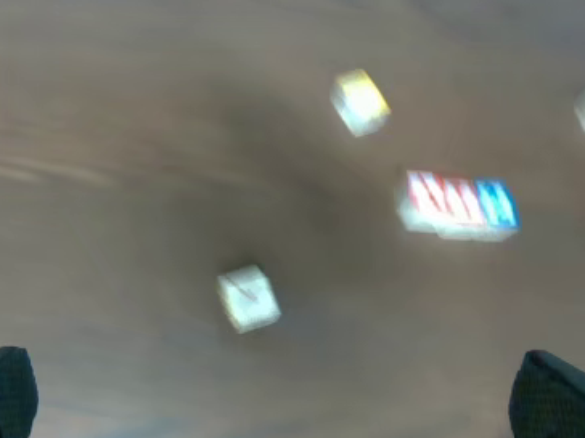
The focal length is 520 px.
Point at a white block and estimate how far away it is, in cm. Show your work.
Pixel: (359, 103)
Endpoints: (339, 115), (377, 90)
Size in the image = √((377 − 339)² + (115 − 90)²) = 45 px
Actual size ≈ 4.2 cm
Distance = focal length × actual size ÷ size in the image = 520 × 4.2 ÷ 45 = 48.5 cm
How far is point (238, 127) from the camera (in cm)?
47.0
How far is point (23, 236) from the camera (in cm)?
40.0
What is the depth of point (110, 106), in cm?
46.1
